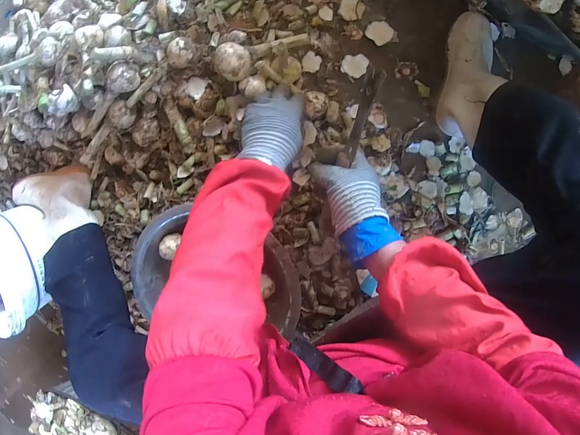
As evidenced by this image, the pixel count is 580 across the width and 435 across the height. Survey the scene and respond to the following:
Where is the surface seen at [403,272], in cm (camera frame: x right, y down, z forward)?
(12.0, 5.7, 33.4)

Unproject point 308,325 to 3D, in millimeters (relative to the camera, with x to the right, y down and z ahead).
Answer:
(39, 223, 665)

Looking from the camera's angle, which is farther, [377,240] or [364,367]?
[377,240]

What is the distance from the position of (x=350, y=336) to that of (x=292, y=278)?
0.454ft

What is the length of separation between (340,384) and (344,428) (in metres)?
0.094

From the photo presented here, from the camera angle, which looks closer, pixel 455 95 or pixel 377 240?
pixel 377 240

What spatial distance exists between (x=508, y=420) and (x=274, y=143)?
0.388 meters

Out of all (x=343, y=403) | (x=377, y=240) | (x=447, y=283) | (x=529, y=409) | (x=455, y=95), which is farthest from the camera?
(x=455, y=95)

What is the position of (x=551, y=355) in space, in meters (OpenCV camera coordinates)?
(0.210, 0.107, 0.188)

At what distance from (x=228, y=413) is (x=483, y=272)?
1.020ft

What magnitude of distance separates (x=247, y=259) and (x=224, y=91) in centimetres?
35.5

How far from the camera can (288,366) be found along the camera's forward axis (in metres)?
0.350

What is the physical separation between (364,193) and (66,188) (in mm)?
595

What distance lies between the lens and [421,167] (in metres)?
0.563

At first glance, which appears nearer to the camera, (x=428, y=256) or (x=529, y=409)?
(x=529, y=409)

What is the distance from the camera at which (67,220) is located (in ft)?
1.830

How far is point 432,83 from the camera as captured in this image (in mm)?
519

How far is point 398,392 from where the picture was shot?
0.232 metres

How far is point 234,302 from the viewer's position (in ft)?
0.892

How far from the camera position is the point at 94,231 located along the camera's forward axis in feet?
1.875

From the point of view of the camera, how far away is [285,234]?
23.76 inches

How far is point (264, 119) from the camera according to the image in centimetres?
43.4

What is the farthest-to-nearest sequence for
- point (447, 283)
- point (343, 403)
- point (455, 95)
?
point (455, 95)
point (447, 283)
point (343, 403)
